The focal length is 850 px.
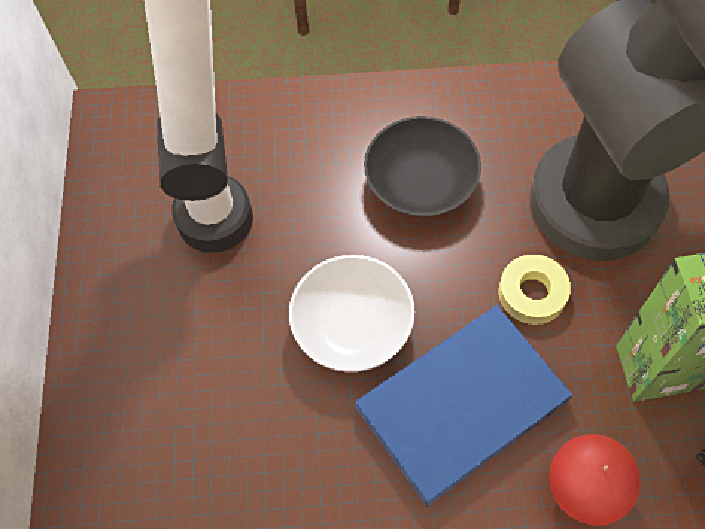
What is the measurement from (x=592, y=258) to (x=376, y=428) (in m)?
0.29

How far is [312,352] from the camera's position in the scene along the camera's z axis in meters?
0.82

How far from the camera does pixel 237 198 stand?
0.88m

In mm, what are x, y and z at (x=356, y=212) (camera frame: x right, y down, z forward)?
(5, -56, 910)

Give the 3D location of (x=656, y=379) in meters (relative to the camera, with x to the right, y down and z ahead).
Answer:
(0.271, 0.102, 0.748)

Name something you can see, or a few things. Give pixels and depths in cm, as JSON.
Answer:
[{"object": "box", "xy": [462, 404], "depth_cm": 78.8}, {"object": "bowl", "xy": [352, 313], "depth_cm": 85.3}]

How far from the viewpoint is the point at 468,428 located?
77.8 cm

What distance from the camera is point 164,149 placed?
77.3 centimetres

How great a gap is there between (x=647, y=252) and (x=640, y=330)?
14.6 cm

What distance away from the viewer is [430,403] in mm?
790

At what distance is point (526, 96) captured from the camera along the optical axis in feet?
3.19

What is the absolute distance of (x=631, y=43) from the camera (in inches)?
27.03

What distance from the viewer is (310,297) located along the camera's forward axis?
2.790 ft

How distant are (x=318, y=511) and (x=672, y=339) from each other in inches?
13.63
